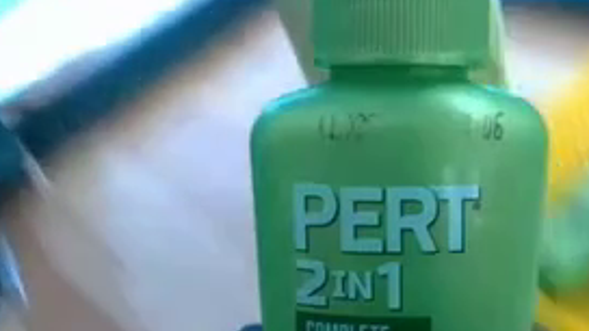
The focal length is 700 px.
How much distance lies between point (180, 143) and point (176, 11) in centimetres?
18.4

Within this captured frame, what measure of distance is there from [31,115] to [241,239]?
26.2 cm

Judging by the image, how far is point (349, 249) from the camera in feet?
0.251

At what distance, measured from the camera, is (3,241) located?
0.490m

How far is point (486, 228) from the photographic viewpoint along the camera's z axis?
78 mm

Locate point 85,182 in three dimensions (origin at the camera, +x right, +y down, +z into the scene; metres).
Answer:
(-0.149, 0.013, 0.512)

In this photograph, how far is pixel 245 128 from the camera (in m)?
0.494

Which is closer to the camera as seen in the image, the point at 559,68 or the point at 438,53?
the point at 438,53

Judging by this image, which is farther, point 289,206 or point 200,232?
point 200,232

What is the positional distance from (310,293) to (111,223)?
1.322 ft

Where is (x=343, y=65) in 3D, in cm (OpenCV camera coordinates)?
(0.6, -1.1, 8.1)

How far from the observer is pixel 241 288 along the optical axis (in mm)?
376

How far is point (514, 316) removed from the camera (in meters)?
0.081

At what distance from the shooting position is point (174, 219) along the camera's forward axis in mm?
442

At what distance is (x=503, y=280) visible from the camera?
0.260ft

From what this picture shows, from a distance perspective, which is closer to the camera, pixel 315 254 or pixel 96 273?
pixel 315 254

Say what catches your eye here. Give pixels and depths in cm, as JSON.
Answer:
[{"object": "bright green bottle", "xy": [395, 314], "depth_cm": 7.6}]

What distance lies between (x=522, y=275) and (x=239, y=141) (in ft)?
1.341
